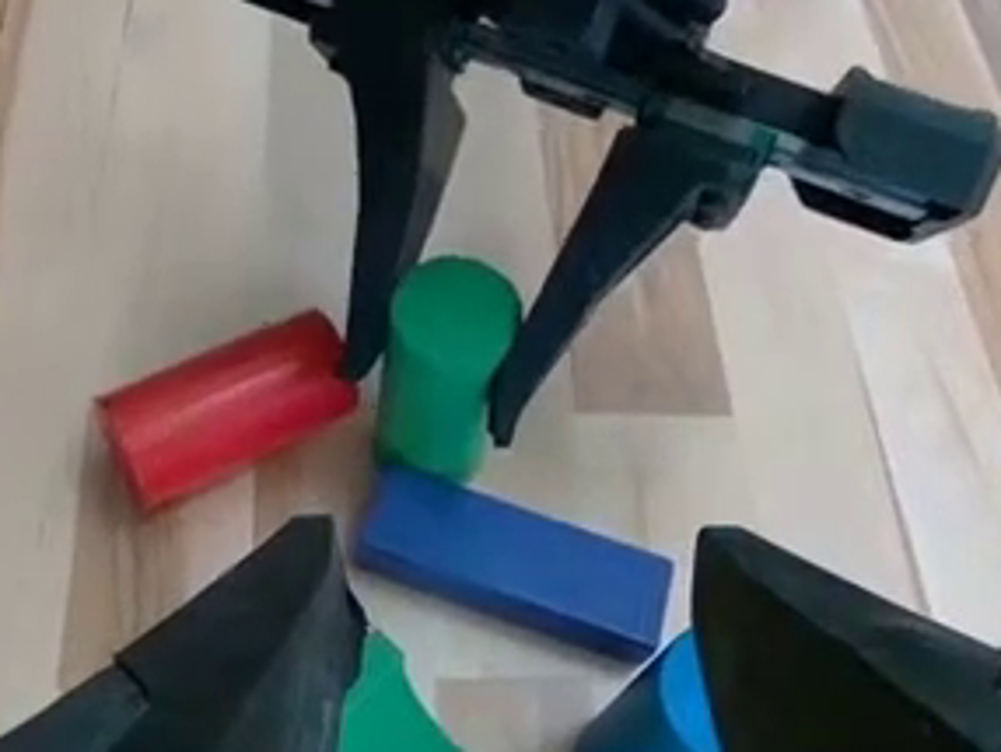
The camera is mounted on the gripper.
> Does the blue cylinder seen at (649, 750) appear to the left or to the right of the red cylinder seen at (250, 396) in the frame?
Right
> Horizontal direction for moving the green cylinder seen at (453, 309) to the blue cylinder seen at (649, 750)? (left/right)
Right
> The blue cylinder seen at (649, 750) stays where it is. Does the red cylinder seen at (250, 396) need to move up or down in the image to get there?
Down
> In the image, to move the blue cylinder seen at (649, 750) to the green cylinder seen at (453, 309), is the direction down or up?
Up
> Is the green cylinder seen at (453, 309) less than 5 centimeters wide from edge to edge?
Yes
